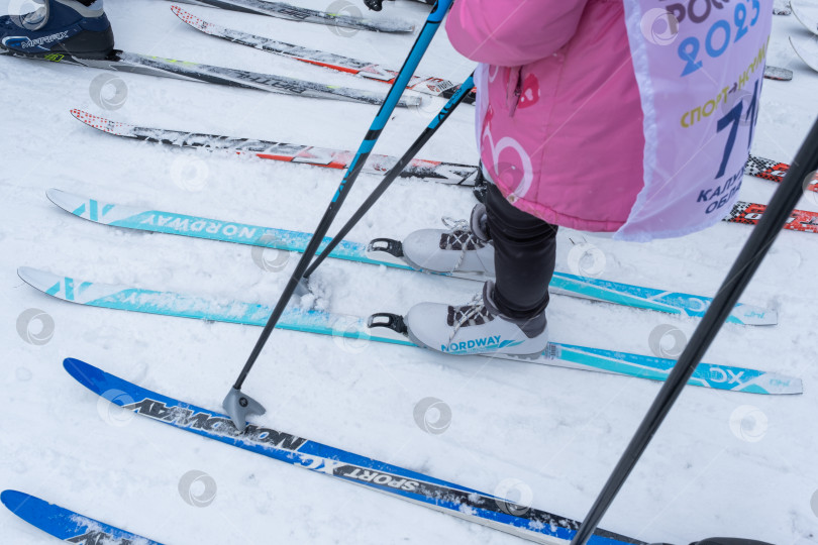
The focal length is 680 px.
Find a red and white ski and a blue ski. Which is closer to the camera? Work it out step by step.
Red and white ski: at (283, 151), depth ~ 162.7 cm
Blue ski: at (381, 334), depth ~ 128.8 cm
Depths: 128.8 < 162.7
Closer to the camera: blue ski
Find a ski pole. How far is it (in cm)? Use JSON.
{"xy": [395, 171], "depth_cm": 115.4}
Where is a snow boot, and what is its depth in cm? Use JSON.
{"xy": [476, 328], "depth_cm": 121.4}
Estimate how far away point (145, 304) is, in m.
1.308
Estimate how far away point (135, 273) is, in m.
1.376
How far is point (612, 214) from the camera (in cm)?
82.5
